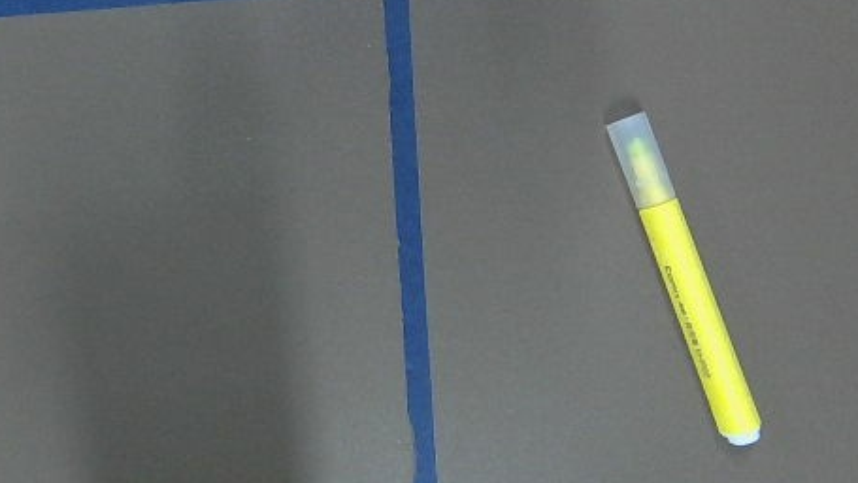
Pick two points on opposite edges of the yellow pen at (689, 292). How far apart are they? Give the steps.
True size ≈ 13.4 cm
Edge pixels: (624, 118), (747, 444)
Size in pixels = sqrt((747 - 624)^2 + (444 - 118)^2) = 348 px
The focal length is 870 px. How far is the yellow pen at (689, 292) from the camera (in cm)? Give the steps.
Distance from the camera = focal length * true size / size in pixels = 870 * 13.4 / 348 = 33.5 cm
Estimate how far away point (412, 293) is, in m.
0.353
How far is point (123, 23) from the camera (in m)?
0.358
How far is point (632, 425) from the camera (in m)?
0.348
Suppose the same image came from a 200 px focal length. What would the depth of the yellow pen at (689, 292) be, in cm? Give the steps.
Distance from the camera = focal length * true size / size in pixels = 200 * 13.4 / 348 = 7.7 cm
